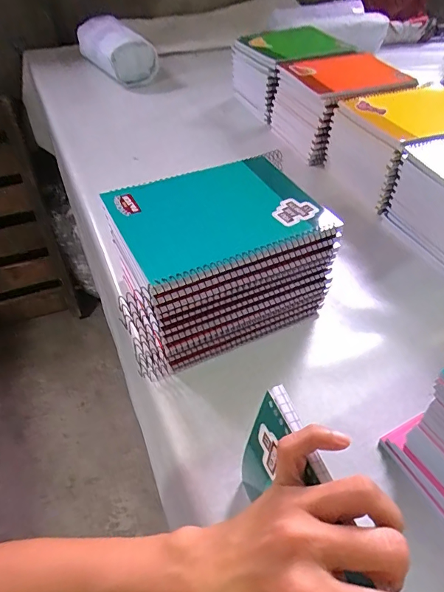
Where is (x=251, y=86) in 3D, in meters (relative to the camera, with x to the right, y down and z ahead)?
(0.065, -0.454, 0.890)

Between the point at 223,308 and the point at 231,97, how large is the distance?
2.259 feet

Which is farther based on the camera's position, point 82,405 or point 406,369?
point 82,405

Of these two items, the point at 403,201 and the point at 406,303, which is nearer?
the point at 406,303

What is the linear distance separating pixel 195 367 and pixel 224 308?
79mm

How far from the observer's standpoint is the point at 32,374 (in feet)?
4.288

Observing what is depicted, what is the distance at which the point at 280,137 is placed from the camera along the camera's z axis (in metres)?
0.833

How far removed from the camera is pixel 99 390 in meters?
1.296

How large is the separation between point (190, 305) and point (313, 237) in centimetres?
13.2

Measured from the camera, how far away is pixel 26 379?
4.222ft

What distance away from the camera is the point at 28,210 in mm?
1372

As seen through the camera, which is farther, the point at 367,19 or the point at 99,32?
the point at 367,19

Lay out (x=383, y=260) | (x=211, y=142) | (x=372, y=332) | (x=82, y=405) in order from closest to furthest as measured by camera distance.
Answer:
(x=372, y=332)
(x=383, y=260)
(x=211, y=142)
(x=82, y=405)

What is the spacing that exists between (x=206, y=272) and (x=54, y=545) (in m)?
0.223

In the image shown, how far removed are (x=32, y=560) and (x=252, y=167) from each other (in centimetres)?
42.3

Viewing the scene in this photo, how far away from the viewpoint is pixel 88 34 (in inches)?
41.08

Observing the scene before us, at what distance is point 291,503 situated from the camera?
210 mm

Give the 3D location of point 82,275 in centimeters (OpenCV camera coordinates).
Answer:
(-47.0, -6.8, 137.8)

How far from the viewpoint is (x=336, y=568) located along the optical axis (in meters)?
0.183

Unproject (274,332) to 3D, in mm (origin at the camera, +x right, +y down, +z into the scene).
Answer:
(60, 42, 468)

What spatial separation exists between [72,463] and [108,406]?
18.4 centimetres

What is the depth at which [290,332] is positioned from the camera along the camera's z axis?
0.471 metres

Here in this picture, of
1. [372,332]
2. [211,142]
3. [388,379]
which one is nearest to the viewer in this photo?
[388,379]
